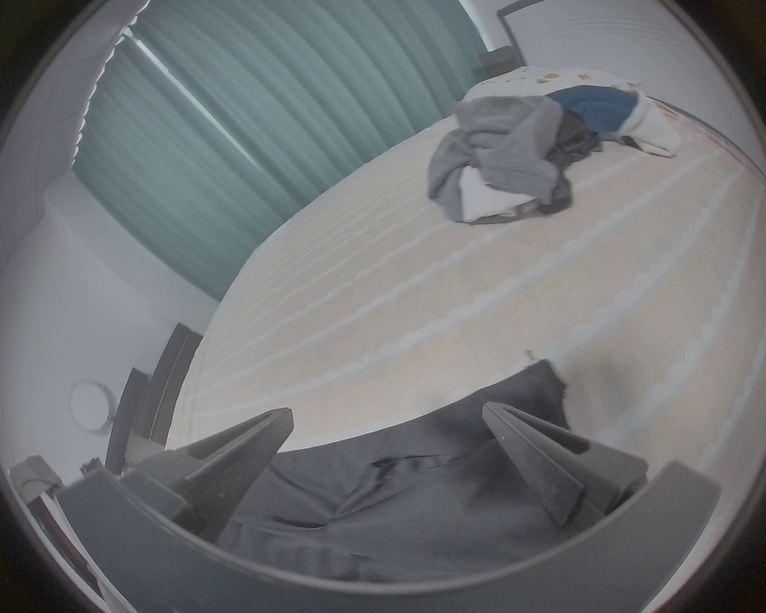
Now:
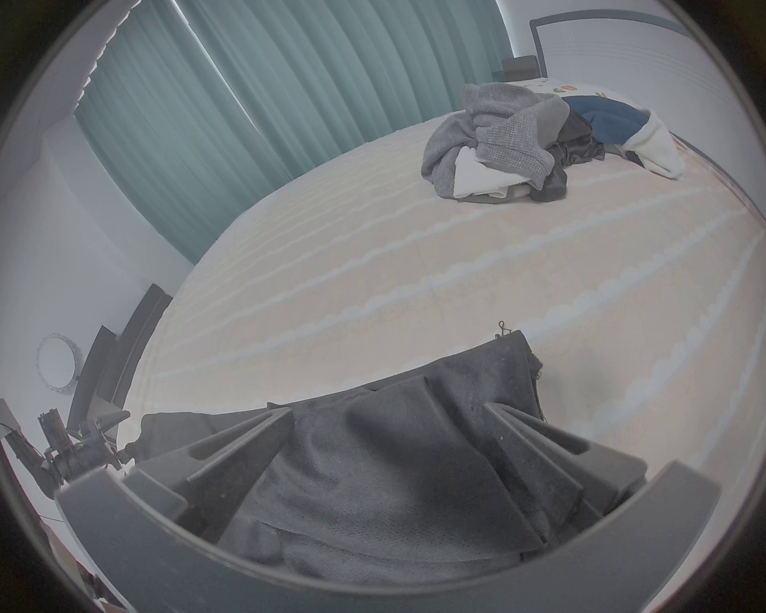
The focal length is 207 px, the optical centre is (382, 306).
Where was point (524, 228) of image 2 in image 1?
[538, 246]
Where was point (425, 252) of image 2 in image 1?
[448, 283]
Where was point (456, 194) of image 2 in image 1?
[467, 219]
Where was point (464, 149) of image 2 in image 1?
[467, 169]
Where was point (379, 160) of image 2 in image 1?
[382, 182]
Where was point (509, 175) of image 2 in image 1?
[516, 195]
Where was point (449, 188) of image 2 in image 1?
[459, 213]
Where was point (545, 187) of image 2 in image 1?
[552, 200]
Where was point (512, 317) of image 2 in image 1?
[538, 343]
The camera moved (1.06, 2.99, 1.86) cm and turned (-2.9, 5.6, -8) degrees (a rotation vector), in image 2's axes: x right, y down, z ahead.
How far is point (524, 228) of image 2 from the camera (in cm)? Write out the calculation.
In image 1: (538, 246)
Lens distortion: too large to triangulate
Estimated depth ≈ 18.4 cm
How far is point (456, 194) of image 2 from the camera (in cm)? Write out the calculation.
In image 1: (467, 219)
Lens distortion: too large to triangulate
Estimated depth ≈ 23.8 cm
